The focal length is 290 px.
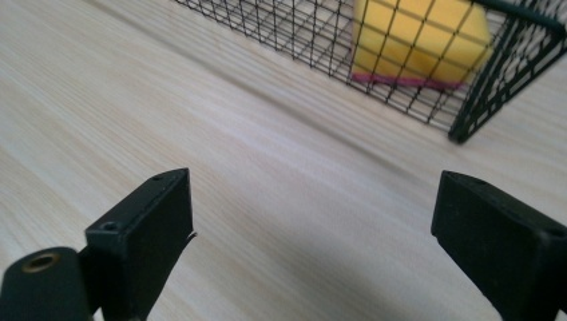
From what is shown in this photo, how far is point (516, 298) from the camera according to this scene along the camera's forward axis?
2.49 inches

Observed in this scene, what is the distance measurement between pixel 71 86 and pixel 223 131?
11.2cm

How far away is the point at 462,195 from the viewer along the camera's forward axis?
81mm

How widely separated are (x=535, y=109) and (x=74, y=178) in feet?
0.890

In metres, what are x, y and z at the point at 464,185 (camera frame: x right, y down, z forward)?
(0.051, 0.007, 0.081)

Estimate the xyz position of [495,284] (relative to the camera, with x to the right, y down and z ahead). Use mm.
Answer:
(51, 30, 69)

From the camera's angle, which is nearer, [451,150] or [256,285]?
[256,285]

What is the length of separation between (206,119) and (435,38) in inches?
5.36

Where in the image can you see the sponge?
(417, 35)

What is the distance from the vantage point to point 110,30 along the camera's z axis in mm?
213

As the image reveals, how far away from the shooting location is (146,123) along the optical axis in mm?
177

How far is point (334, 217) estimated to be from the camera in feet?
0.487

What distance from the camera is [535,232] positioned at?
60 mm

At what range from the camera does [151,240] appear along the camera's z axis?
0.069 meters

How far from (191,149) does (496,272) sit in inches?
5.80

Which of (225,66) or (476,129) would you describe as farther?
(225,66)

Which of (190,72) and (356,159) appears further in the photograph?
(190,72)

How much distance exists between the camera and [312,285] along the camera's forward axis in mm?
135
